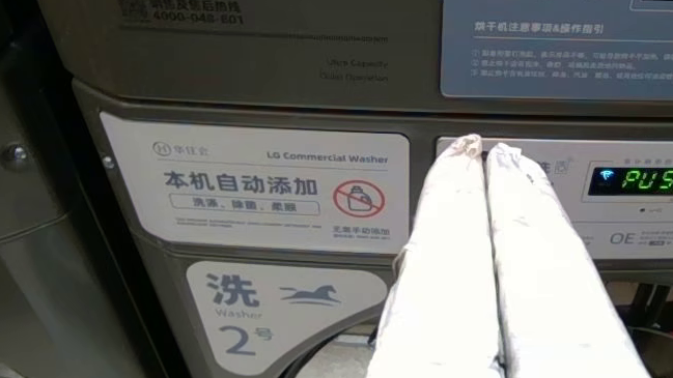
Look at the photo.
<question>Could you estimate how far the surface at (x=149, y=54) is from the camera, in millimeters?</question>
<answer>381 mm.</answer>
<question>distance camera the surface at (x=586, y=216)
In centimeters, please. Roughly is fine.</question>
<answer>42 cm.</answer>
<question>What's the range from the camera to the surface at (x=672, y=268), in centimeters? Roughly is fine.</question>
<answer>45 cm.</answer>
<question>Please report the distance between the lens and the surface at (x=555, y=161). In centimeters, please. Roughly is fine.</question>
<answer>39 cm.</answer>
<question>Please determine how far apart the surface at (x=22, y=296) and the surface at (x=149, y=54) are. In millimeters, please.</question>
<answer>283 mm.</answer>
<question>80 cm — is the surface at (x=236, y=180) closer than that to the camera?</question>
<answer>Yes.</answer>
